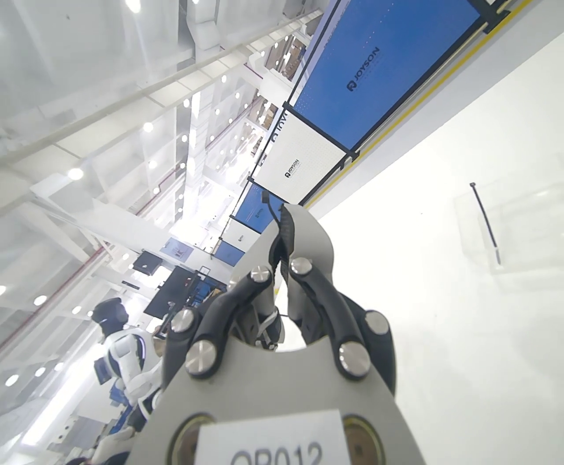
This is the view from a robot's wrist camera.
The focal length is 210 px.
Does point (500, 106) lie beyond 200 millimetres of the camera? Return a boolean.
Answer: True
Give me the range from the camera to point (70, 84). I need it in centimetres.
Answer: Point (70, 84) sits about 486.7 centimetres away.
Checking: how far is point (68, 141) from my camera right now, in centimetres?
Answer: Close to 501.0 centimetres.
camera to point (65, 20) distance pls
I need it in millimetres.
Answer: It's 4166 millimetres away.
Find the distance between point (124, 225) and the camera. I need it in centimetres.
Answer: It's roughly 526.4 centimetres from the lens.
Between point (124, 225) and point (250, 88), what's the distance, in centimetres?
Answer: About 757.9 centimetres, straight-line.
